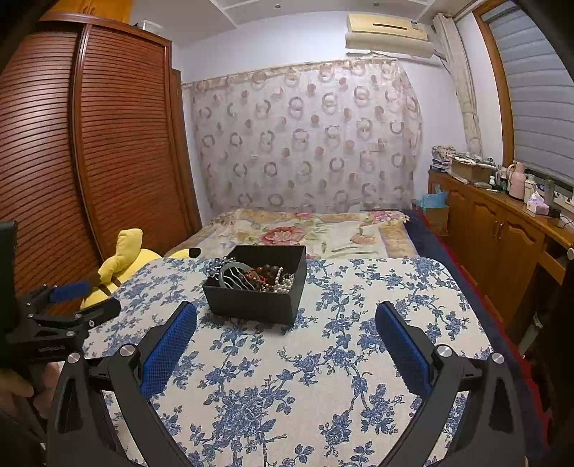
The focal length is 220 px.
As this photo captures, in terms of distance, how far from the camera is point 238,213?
152.7cm

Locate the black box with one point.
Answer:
(257, 304)

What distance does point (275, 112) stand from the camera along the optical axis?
1.858m

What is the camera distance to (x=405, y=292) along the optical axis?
0.305 m

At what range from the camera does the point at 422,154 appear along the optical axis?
1.760 metres

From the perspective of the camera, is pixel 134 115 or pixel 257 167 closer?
pixel 134 115

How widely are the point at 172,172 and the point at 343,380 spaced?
1.411 m

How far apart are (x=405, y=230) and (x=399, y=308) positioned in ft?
3.322

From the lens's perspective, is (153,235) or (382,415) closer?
(382,415)

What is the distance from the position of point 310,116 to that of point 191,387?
2.139 metres

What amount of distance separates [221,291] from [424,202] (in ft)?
5.929

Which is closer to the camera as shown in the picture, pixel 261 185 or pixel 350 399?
pixel 350 399

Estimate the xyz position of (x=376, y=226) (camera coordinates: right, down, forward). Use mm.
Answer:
(525, -93, 1213)

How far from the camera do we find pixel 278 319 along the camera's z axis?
28.3cm

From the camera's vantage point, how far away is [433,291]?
0.292m

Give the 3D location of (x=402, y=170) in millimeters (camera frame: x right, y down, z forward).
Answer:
(1120, -688, 1839)

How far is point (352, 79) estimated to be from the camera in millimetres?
1581

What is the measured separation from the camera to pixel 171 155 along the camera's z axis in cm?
118.6

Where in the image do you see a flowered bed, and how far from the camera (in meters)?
[305,234], 1.243 meters
